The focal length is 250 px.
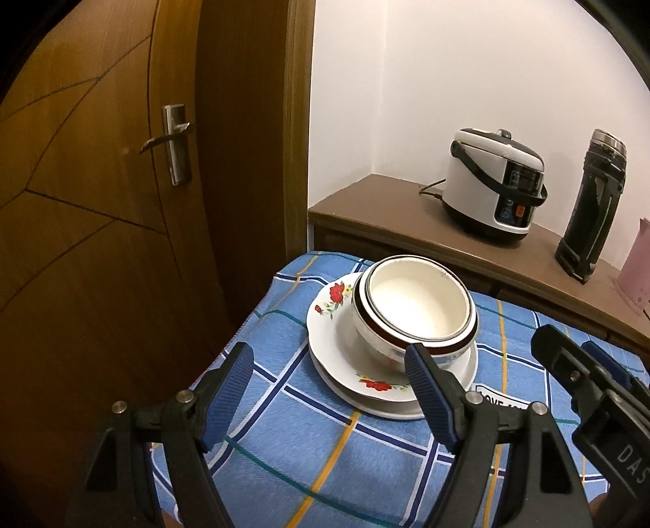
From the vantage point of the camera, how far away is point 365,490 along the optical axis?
146 millimetres

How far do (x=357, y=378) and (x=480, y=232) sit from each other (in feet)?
1.253

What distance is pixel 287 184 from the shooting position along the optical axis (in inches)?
14.36

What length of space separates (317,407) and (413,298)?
15.1 cm

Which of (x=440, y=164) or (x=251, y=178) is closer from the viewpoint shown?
(x=251, y=178)

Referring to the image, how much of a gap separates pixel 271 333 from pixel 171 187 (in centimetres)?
33.9

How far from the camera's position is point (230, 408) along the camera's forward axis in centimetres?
8.3

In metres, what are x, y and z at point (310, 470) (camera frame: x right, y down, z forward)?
(-0.014, 0.157, 0.160)

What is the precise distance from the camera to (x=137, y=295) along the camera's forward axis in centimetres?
36.9

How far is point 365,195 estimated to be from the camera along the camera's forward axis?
1.819ft

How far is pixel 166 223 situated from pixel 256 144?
226mm

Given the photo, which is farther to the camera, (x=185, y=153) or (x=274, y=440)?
(x=185, y=153)

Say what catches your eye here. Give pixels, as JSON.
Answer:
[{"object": "door", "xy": [102, 202]}]

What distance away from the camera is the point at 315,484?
0.493 feet

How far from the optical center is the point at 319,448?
17.8 centimetres

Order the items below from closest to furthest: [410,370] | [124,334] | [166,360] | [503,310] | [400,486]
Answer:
[410,370], [400,486], [503,310], [124,334], [166,360]

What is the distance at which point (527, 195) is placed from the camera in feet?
1.059

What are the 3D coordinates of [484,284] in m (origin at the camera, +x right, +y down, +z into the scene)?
(0.275, 0.008, 0.378)
